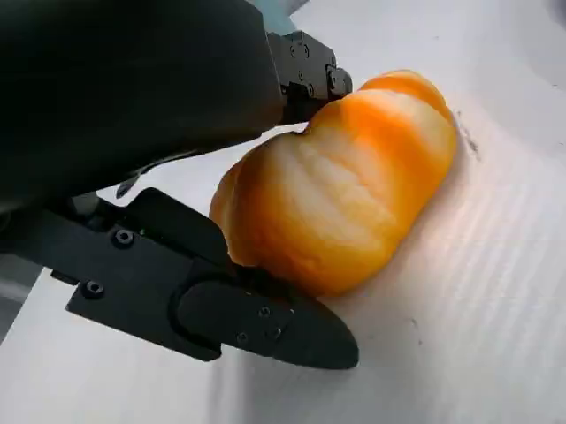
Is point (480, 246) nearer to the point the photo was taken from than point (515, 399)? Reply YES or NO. NO
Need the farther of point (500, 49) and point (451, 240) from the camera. point (500, 49)
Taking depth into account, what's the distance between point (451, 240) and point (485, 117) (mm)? 53 millimetres
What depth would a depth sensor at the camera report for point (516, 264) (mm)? 97 millimetres
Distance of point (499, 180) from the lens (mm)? 114 millimetres
